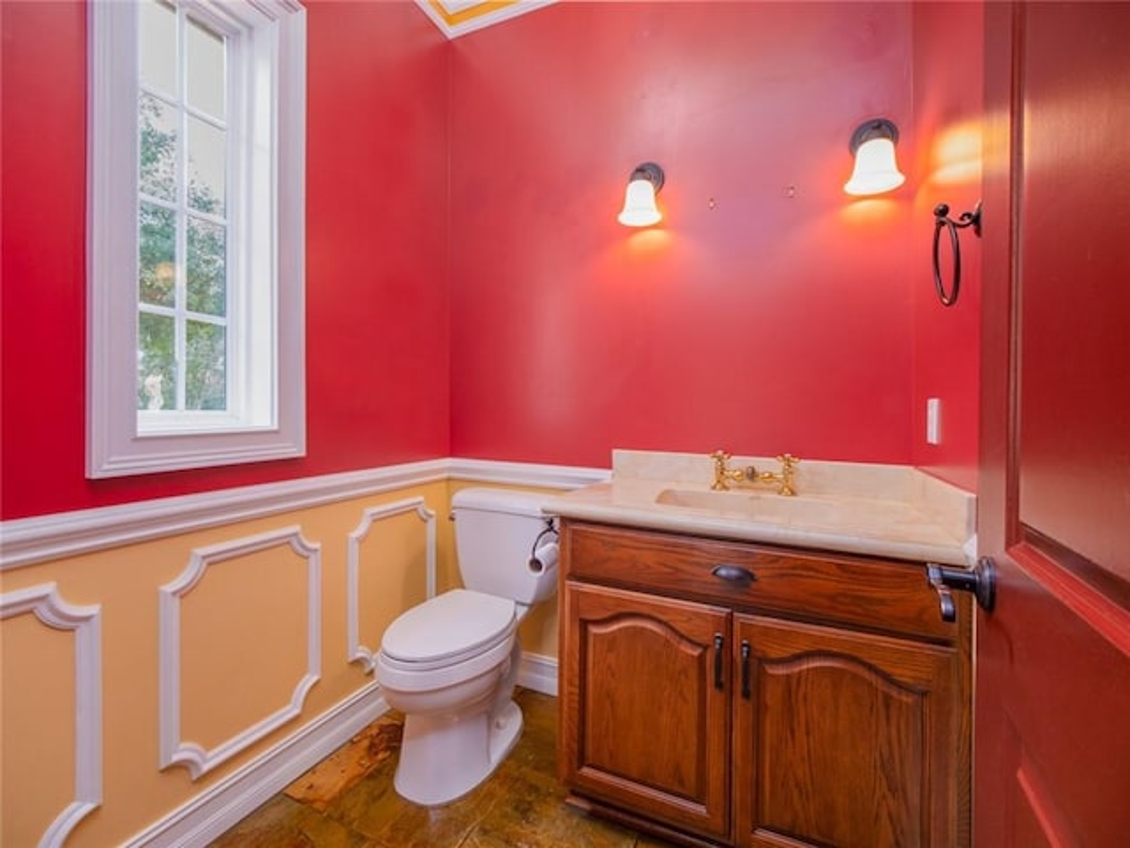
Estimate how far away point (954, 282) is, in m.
0.98
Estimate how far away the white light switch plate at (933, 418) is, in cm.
132.6
